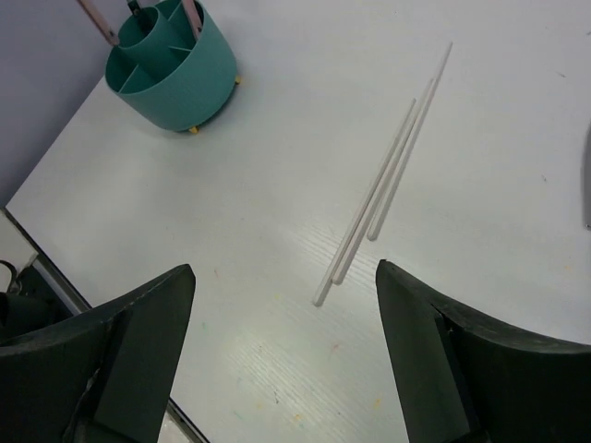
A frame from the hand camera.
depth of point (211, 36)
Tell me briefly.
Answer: Measured from the camera, point (211, 36) is 40.9 cm away.
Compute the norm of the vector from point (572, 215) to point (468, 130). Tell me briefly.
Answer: From point (572, 215) to point (468, 130) it is 11.4 cm.
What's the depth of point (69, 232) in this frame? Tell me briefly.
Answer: The z-distance from the camera to point (69, 232) is 50.3 cm.
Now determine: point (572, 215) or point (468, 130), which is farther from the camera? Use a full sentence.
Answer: Comparing how far point (572, 215) and point (468, 130) are from the camera, the farther is point (468, 130).
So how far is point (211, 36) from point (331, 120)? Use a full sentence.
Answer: The segment joining point (211, 36) and point (331, 120) has a length of 16.6 cm.
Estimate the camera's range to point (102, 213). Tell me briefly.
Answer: By my estimate, point (102, 213) is 49.2 cm from the camera.
